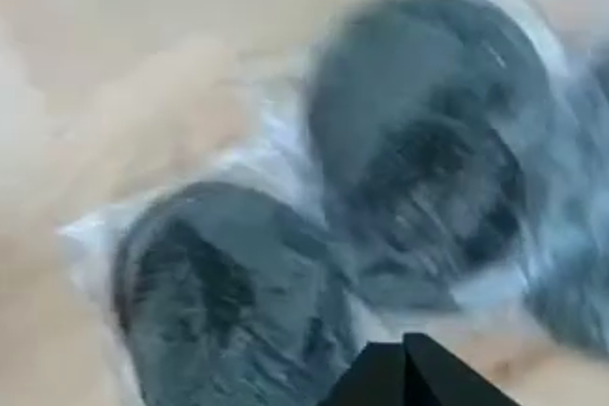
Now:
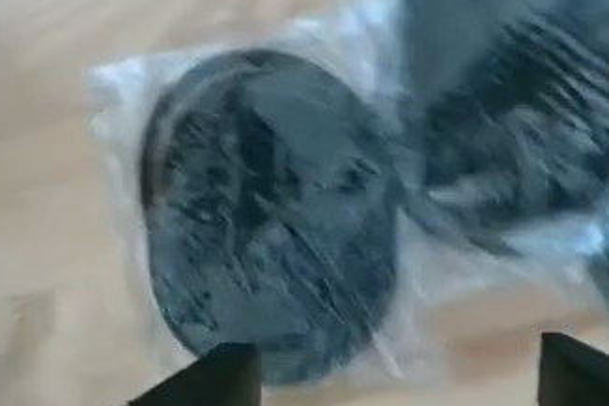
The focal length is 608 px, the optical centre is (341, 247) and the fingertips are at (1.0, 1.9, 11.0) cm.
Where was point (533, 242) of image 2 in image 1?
[466, 296]
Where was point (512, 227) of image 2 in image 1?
[444, 287]
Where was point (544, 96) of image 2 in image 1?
[440, 170]
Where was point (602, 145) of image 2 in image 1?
[501, 201]
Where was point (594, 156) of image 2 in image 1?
[498, 212]
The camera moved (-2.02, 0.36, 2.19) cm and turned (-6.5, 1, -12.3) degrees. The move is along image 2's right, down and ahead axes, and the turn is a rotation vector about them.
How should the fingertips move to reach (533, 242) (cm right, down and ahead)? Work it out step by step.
Match in image 1: (466, 296)
Lens distortion: small
Corrected for the turn = (466, 296) rotated by (6.5, -1, 12.3) degrees = (449, 252)
Shift in x = 449 - 533 = -84 px
Pixels from centre = 449 - 341 = 108 px
Depth = (focal length * move right - pixels from centre * move ahead) / shift = (608 * (-2.02) - 108 * 2.19) / (-84) = (-1228.16 - 236.52) / (-84) = -1464.68 / (-84) = 17.4 cm
Right of the camera = (x - centre x) * depth / focal length = (533 - 341) * 17.4 / 608 = 5.5 cm
Down from the camera = (y - centre y) * depth / focal length = (242 - 247) * 17.4 / 608 = -0.1 cm
From the fingertips = (right, down, depth) - fingertips = (5.5, -0.1, 17.4) - (1.0, 1.9, 11.0) = (4.5, -2.0, 6.4) cm
Would the fingertips close on that exact spot? no
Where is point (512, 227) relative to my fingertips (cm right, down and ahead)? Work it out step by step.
Match in image 1: (444, 287)
Lens distortion: small
Corrected for the turn = (444, 287) rotated by (6.5, -1, 12.3) degrees = (429, 238)
Shift in x = 429 - 512 = -83 px
Pixels from centre = 429 - 341 = 88 px
Depth = (focal length * move right - pixels from centre * move ahead) / shift = (608 * (-2.02) - 88 * 2.19) / (-83) = (-1228.16 - 192.72) / (-83) = -1420.88 / (-83) = 17.1 cm
Right of the camera = (x - centre x) * depth / focal length = (512 - 341) * 17.1 / 608 = 4.8 cm
Down from the camera = (y - centre y) * depth / focal length = (227 - 247) * 17.1 / 608 = -0.6 cm
From the fingertips = (right, down, depth) - fingertips = (4.8, -0.6, 17.1) - (1.0, 1.9, 11.0) = (3.8, -2.5, 6.1) cm
Would the fingertips close on that exact spot? no
